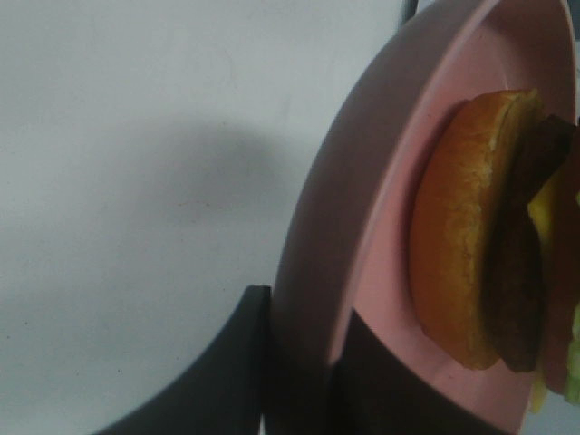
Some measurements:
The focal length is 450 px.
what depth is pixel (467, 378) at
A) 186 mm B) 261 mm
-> A
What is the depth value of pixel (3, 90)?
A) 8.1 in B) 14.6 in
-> A
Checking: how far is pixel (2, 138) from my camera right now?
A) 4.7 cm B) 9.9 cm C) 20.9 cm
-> C
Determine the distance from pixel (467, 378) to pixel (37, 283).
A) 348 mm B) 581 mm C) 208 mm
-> C
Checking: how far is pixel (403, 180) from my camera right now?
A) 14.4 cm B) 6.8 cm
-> A
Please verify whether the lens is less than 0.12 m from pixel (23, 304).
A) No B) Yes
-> A
